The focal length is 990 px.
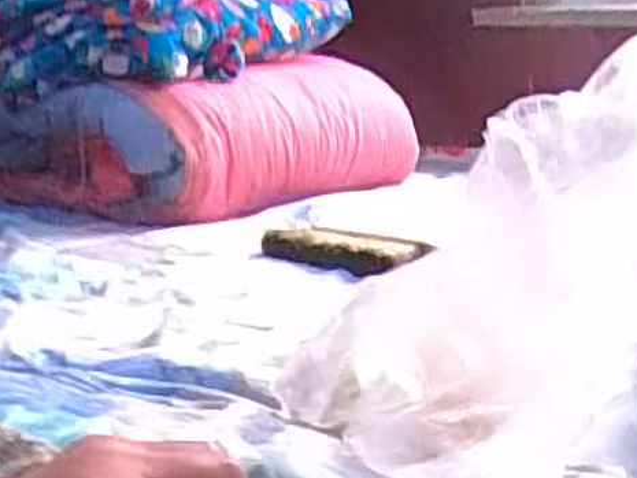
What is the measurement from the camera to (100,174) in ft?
4.893

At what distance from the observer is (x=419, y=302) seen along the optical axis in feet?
1.457

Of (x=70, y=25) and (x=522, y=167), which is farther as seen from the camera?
(x=70, y=25)

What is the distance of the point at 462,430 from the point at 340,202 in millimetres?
1114

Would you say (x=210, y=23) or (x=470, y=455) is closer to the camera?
(x=470, y=455)

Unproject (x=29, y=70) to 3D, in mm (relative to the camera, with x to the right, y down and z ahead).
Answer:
(-430, -252, 1505)

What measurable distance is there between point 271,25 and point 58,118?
1.212 feet

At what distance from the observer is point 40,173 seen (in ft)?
5.243

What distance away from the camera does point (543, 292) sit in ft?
1.407

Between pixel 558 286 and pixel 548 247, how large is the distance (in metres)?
0.019

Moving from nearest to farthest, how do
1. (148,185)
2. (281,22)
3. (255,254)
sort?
(255,254) → (148,185) → (281,22)

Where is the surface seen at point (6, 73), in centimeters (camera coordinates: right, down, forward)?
(-47.8, -25.5, 155.2)

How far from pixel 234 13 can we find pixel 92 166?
32.2 centimetres

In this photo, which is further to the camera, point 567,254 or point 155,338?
point 155,338

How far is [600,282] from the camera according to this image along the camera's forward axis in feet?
1.375

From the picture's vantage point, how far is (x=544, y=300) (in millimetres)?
431

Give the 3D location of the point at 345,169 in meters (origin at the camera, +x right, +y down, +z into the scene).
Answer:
(0.048, -0.120, 1.693)

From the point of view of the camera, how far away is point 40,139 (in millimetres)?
1544

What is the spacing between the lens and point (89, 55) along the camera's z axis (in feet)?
4.748

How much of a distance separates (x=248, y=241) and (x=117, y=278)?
0.198 m

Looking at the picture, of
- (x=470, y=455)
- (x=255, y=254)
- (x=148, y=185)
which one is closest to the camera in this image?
(x=470, y=455)

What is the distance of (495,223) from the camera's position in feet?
1.382

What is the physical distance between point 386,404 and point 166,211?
1.070m
